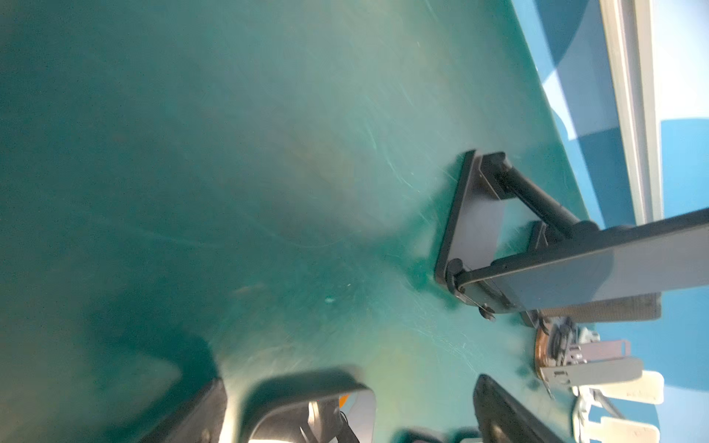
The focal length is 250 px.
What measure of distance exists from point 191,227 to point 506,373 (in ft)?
1.047

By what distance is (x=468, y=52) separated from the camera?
20.5 cm

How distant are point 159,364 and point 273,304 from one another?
4.4cm

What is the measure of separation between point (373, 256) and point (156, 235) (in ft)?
0.337

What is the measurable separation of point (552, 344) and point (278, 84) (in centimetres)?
40.9

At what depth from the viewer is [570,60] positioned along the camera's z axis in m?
0.286

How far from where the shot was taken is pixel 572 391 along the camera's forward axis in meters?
0.430

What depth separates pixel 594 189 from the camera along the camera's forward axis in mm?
413

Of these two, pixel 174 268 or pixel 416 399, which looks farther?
pixel 416 399

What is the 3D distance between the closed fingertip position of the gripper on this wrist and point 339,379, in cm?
4.7

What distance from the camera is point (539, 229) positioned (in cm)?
28.9

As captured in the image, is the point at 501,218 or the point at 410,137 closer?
the point at 410,137

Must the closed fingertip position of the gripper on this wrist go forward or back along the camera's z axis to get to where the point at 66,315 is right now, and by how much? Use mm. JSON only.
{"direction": "back", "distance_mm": 21}

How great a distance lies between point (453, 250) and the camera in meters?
0.188

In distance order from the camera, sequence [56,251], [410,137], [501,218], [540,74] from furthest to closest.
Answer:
[540,74], [501,218], [410,137], [56,251]

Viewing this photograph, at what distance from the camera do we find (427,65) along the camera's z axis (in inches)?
6.87

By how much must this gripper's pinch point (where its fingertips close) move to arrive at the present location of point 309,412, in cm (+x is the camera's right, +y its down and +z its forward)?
(-1.9, 2.8, 2.3)

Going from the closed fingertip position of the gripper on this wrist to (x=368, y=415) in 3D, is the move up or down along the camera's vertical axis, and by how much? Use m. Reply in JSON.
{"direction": "down", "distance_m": 0.044}

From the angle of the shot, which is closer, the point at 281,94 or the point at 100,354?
the point at 100,354

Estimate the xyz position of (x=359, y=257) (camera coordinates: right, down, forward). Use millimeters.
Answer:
(6, 12, 142)

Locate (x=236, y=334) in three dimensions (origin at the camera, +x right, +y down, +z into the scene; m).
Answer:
(-0.047, 0.038, 0.104)

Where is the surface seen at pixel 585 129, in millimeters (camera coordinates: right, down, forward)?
(325, -138, 341)

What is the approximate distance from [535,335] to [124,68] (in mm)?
427

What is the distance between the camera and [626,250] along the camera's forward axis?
0.126 m

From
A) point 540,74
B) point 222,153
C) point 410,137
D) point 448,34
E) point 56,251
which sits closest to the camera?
point 56,251

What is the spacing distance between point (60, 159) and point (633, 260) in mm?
243

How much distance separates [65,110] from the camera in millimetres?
74
